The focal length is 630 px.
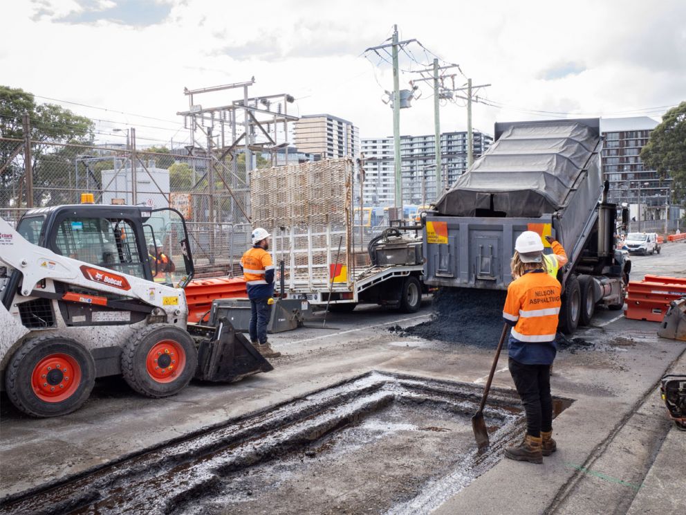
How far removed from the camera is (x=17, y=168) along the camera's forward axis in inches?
637

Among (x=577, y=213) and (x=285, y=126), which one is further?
(x=285, y=126)

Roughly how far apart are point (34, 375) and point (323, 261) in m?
7.01

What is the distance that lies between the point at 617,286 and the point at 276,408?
9.95 metres

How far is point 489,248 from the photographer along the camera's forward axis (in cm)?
1021

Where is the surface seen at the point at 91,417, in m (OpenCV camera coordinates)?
(-2.58, 1.63, 6.41)

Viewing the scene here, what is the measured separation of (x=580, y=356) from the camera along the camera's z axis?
9422 mm

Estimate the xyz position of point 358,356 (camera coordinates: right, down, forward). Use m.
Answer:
(0.23, 1.48, 9.42)

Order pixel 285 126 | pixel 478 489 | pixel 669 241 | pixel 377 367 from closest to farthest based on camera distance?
pixel 478 489 < pixel 377 367 < pixel 285 126 < pixel 669 241

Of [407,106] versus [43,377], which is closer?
[43,377]

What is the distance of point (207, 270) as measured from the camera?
656 inches

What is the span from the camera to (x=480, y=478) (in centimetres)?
472

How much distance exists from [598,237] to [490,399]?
22.9ft

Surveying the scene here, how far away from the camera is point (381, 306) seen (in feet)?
49.3

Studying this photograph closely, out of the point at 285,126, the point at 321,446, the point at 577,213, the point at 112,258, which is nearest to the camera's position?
the point at 321,446

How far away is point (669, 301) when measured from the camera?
40.8ft

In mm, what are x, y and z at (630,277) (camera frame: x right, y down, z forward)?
(10585, 726, 23047)

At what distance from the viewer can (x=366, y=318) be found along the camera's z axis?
13.6m

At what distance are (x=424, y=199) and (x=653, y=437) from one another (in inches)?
1205

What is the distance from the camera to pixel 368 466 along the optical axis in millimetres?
5289

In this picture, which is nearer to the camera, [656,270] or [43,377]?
[43,377]

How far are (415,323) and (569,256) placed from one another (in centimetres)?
354

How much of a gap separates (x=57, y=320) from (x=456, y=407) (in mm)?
4349
